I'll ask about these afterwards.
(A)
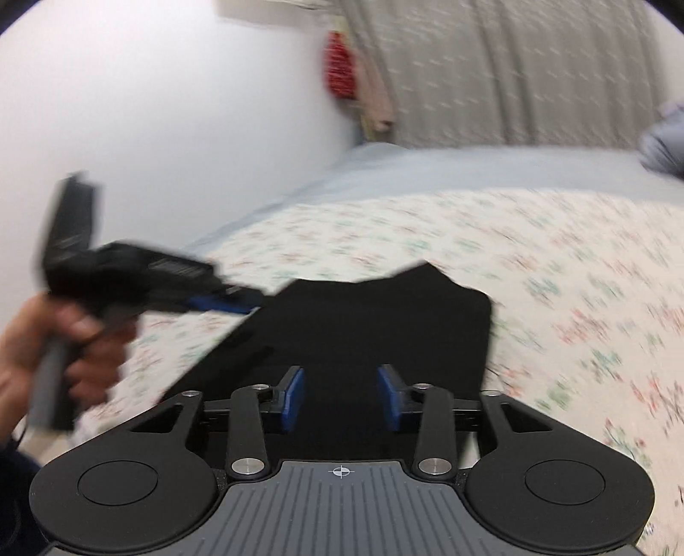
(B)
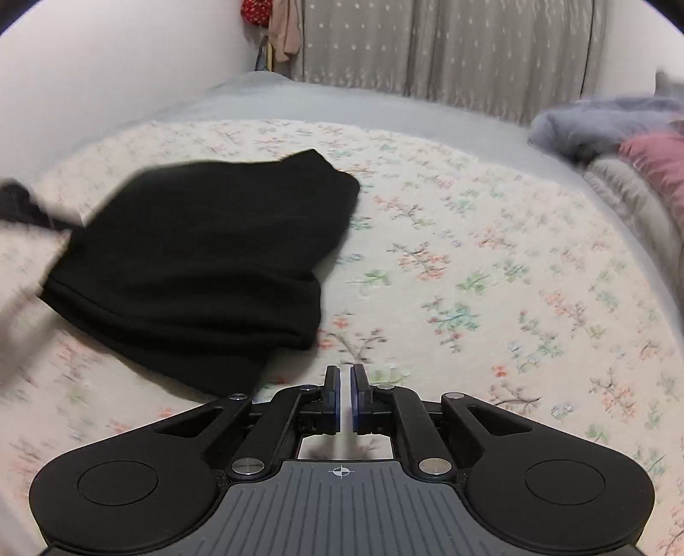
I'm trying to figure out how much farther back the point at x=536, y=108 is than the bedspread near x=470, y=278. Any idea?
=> approximately 1.29 metres
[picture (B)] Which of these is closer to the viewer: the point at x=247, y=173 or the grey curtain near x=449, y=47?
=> the point at x=247, y=173
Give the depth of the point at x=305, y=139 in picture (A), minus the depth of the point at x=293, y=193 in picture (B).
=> 1.58 metres
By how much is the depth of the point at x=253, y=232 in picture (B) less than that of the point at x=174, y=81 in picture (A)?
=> 0.89 metres
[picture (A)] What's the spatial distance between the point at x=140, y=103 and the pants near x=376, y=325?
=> approximately 1.53 metres
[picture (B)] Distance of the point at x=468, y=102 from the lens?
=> approximately 1.67 metres
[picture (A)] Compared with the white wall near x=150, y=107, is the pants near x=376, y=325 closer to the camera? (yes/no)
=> yes
